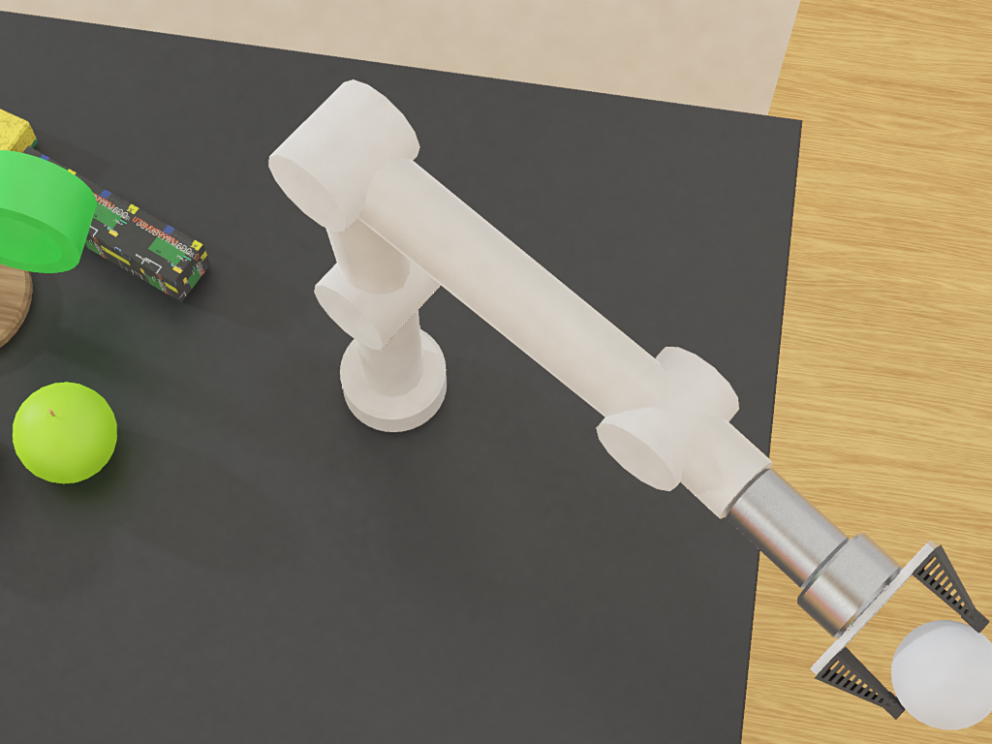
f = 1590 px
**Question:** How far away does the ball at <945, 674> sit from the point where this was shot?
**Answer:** I'd say 3.1 ft.

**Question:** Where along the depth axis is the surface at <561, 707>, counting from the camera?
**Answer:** Roughly 4.0 ft.

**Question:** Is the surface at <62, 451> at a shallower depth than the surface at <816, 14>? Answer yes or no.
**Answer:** yes

